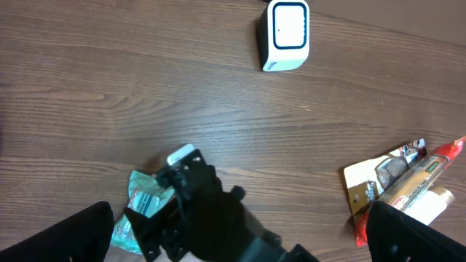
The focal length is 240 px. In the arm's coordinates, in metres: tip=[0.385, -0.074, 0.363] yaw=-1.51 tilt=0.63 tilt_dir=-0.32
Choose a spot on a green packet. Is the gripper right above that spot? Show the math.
Green packet: pixel (149, 196)
Going straight down, the gripper lands at: (191, 180)
Offset right in the picture ~ -0.056 m
Offset up in the picture ~ -0.041 m
Picture right, in the arm's axes = (cos(yaw), sin(yaw)) = (cos(-1.51), sin(-1.51)) = (0.061, -0.998)
Picture up, in the arm's axes = (-sin(yaw), cos(yaw)) = (0.998, 0.061)
Move = offset right * picture right + offset up * picture up = -0.056 * (0.061, -0.998) + (-0.041) * (0.998, 0.061) = (-0.044, 0.053) m
New position = tip + move = (0.385, -0.074) + (-0.044, 0.053) = (0.341, -0.021) m
Length of the move = sqrt((-0.044)**2 + 0.053**2) = 0.069 m
Lined up (within 0.02 m)? 0.069 >= 0.02, so no
